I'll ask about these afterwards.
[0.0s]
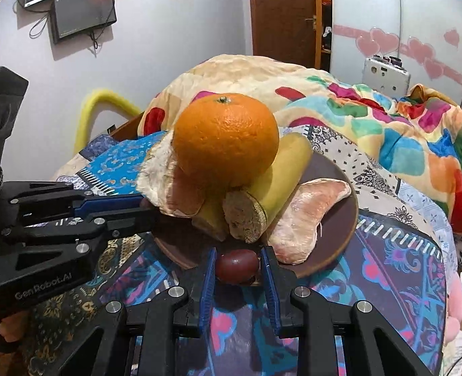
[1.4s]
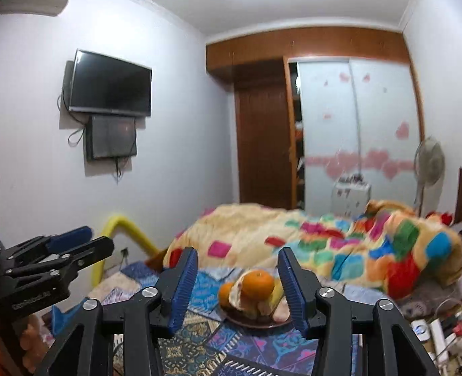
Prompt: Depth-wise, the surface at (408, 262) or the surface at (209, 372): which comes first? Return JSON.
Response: {"answer": "surface at (209, 372)"}

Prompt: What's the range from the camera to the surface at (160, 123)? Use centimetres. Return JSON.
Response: {"answer_cm": 174.3}

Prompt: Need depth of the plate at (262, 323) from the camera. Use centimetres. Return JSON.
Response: {"answer_cm": 34.2}

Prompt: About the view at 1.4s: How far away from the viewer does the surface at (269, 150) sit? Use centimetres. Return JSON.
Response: {"answer_cm": 282.8}

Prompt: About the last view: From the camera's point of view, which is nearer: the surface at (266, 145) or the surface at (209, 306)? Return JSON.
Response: {"answer": "surface at (209, 306)"}

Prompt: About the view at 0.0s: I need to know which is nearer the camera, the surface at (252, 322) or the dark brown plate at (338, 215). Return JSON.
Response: {"answer": "surface at (252, 322)"}

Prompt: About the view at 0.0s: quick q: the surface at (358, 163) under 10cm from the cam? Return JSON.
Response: {"answer": false}

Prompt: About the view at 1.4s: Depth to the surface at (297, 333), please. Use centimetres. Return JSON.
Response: {"answer_cm": 31.2}

